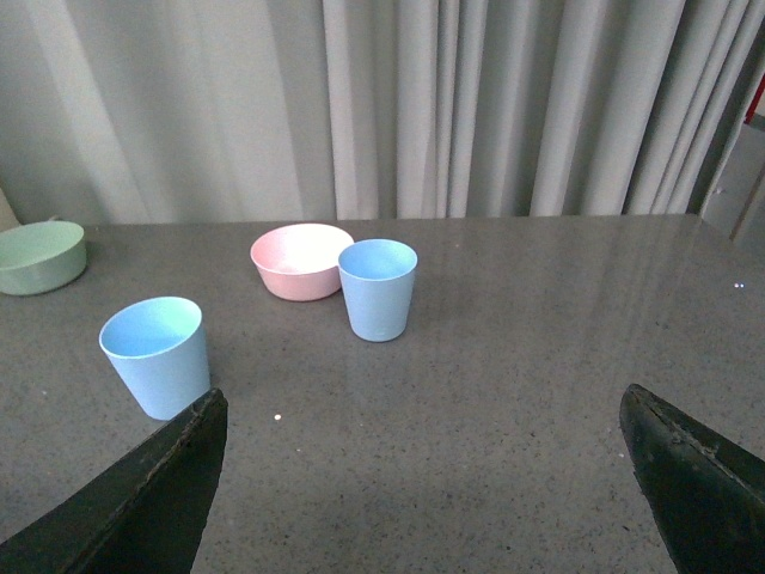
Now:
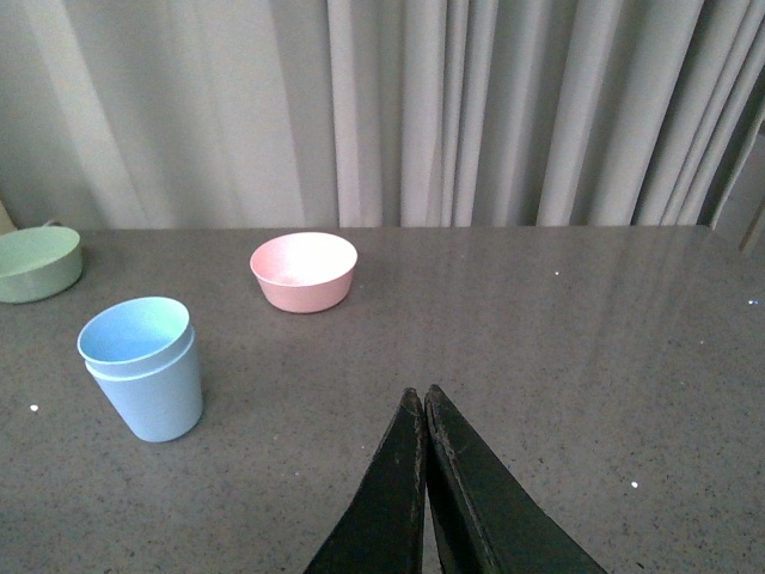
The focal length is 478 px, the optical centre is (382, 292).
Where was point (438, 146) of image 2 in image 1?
[432, 139]
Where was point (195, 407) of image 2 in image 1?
[200, 388]
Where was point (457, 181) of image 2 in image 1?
[451, 173]
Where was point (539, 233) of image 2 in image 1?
[532, 223]
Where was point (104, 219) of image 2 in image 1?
[106, 214]
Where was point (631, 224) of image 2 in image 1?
[622, 212]
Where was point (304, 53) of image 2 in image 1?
[300, 49]
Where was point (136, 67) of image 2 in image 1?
[137, 65]
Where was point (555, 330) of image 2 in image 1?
[547, 314]
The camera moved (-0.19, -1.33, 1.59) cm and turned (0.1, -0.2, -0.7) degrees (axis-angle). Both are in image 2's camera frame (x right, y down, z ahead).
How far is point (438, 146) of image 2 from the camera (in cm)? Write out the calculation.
Same point in image 1: (432, 139)
Lens distortion: small
Without the rotation = (432, 139) rotated by (-0.1, 0.2, 0.7) degrees = (436, 140)
Shift in y = 140 - 146 = -6 px, too small to triangulate
Estimated depth ~ 62.5 cm
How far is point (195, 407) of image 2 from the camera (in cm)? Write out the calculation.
Same point in image 1: (200, 388)
Lens distortion: small
Without the rotation = (200, 388) rotated by (-0.1, 0.2, 0.7) degrees = (201, 387)
Shift in y = 387 - 407 = -20 px
Pixels from centre = 387 - 292 = 95 px
Depth = (focal length * move down - pixels from centre * move ahead) / shift = (478 * (-1.33) - 95 * 1.59) / (-20) = (-635.74 - 151.05) / (-20) = -786.79 / (-20) = 39.3 cm
